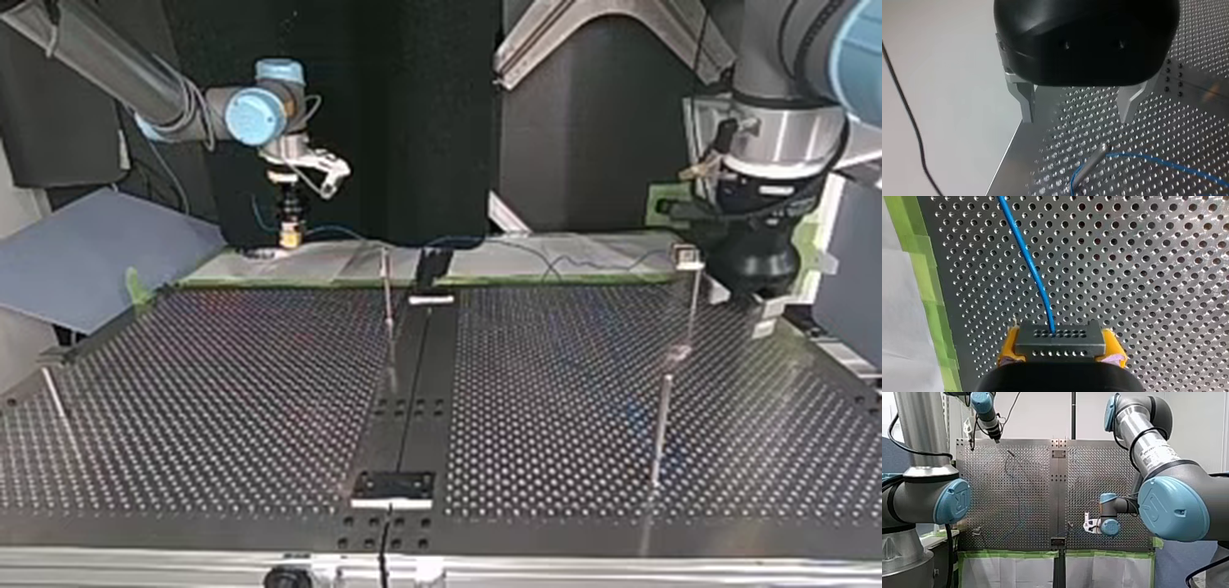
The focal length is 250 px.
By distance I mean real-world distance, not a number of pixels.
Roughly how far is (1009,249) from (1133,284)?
6.80 inches

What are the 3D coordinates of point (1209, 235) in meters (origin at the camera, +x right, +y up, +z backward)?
(0.173, 0.074, -0.280)

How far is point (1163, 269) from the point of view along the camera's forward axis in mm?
308

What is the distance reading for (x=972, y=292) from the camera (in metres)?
0.380

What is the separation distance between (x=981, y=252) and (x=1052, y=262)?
0.103 metres

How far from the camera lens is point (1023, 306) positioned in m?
0.377

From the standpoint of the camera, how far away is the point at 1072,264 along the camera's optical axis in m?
0.330

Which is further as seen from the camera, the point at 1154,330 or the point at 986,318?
the point at 986,318

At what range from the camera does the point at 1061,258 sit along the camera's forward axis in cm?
32.6

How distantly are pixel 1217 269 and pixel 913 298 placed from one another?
0.447 m

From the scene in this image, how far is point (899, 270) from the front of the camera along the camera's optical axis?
0.387 m

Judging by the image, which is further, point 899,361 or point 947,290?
point 899,361

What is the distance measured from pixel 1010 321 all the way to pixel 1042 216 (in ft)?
0.571

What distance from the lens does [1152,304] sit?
336 mm

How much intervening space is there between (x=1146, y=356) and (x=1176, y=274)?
139 mm

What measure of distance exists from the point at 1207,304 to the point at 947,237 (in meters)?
0.358

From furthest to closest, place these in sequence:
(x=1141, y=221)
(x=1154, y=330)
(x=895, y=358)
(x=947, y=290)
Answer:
(x=895, y=358) > (x=947, y=290) > (x=1154, y=330) > (x=1141, y=221)

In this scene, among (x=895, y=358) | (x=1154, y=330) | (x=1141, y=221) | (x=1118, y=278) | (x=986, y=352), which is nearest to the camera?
(x=1141, y=221)

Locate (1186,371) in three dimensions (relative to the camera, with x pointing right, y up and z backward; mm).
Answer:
(200, -110, -382)

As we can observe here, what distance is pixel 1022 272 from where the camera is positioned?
34.7cm

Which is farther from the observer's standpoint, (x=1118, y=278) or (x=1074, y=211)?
(x=1118, y=278)

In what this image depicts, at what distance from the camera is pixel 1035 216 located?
305mm

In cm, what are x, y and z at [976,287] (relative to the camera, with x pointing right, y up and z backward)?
(-12.3, 2.0, -37.9)
